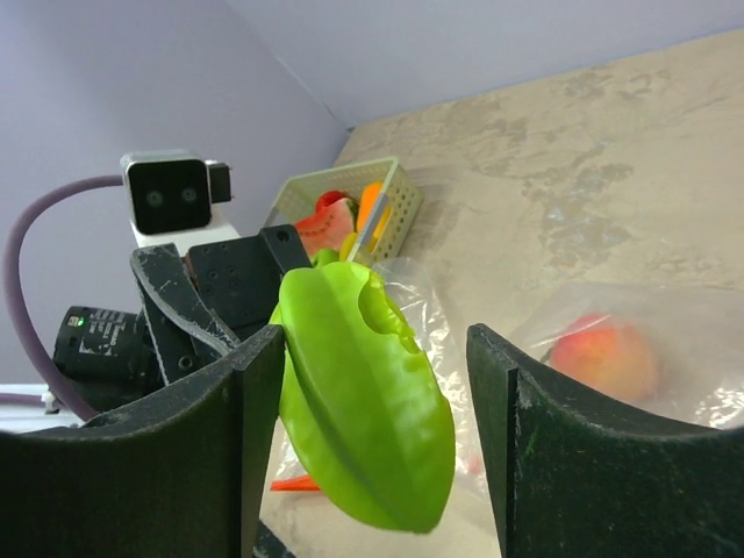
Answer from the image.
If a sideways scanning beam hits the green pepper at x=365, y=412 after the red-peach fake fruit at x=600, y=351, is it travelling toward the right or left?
Left
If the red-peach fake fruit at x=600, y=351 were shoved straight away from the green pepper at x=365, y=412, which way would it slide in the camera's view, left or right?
Right
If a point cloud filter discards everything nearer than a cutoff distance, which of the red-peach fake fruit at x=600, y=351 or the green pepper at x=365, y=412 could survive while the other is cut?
The red-peach fake fruit
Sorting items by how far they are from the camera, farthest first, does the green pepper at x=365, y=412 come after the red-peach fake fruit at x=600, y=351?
Yes
